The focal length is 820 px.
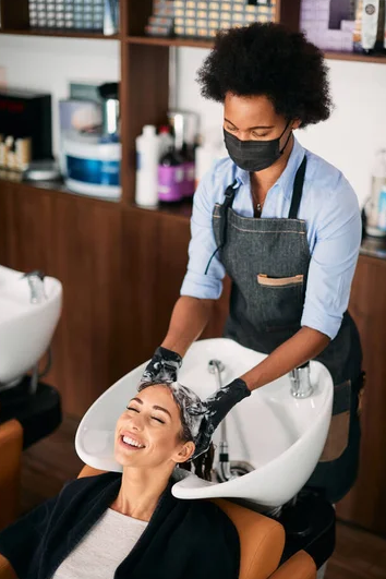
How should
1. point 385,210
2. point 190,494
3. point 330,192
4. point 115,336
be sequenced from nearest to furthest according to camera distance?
point 190,494, point 330,192, point 385,210, point 115,336

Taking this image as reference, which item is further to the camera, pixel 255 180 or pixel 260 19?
pixel 260 19

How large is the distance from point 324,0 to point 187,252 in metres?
0.87

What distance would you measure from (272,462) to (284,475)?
0.07 meters

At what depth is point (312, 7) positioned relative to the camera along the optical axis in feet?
7.61

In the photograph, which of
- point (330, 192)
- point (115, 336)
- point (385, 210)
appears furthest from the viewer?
point (115, 336)

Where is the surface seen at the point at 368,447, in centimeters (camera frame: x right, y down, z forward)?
(53, 48, 248)

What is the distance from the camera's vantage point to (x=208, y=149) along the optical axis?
270 centimetres

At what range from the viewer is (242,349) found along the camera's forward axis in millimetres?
1886

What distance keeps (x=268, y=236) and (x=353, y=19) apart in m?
0.90

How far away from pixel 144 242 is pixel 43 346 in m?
0.70

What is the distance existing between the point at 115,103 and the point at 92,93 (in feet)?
0.75

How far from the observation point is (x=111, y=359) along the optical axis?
3058 millimetres

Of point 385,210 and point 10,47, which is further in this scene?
point 10,47

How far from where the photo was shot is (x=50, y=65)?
3208mm

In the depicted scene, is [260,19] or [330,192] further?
[260,19]

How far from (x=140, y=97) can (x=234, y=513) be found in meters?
1.62

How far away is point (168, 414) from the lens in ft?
4.93

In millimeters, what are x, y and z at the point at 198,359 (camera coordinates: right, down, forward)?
(14, 160, 1887)

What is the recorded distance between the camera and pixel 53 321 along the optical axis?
7.22ft

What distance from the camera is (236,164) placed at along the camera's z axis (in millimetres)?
1760

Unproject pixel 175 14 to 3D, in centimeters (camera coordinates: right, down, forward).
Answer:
(-6, -87, 262)

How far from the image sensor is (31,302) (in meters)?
2.27
